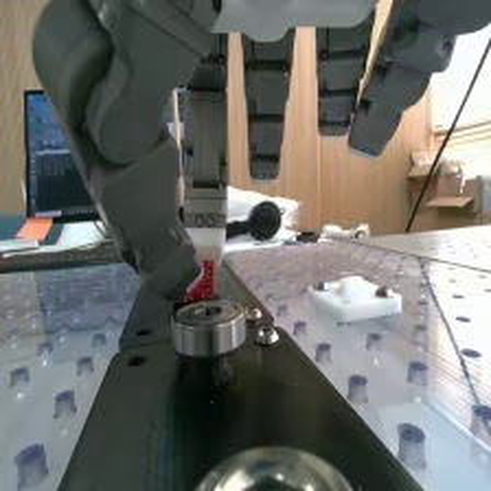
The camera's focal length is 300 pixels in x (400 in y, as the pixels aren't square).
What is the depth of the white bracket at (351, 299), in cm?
15.7
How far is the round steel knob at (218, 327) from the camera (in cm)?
9.0
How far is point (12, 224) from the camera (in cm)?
217.9
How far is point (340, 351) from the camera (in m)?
0.125
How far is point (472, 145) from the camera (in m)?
2.806
